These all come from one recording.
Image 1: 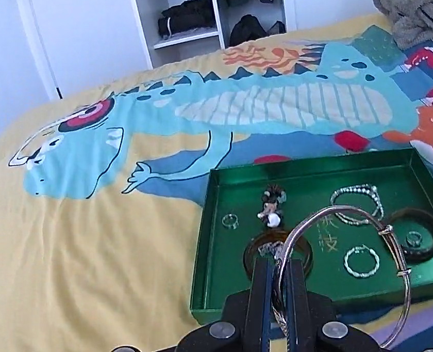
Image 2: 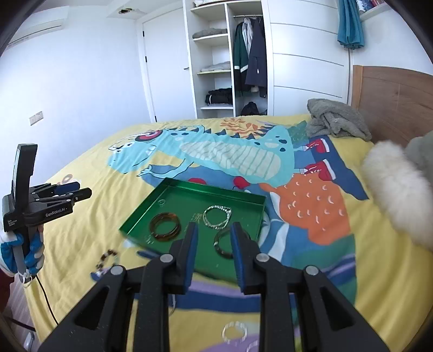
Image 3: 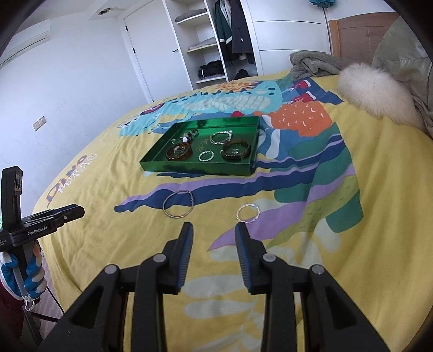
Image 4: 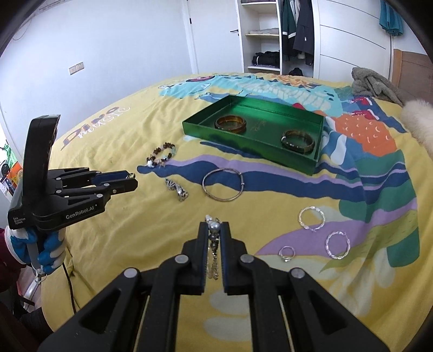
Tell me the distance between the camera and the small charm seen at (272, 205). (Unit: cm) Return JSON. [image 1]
{"value_cm": 38.4}

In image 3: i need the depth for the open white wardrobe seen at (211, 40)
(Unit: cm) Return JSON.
{"value_cm": 124.2}

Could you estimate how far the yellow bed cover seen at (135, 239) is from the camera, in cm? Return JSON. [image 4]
{"value_cm": 21.2}

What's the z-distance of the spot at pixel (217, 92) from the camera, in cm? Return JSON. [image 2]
{"value_cm": 153.9}

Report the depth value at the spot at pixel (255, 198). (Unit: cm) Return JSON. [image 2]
{"value_cm": 40.6}

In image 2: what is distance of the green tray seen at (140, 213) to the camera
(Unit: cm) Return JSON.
{"value_cm": 40.6}

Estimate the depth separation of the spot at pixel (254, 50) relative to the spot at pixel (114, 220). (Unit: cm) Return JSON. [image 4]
{"value_cm": 113.9}

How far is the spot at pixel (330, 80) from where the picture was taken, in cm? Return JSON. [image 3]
{"value_cm": 45.8}

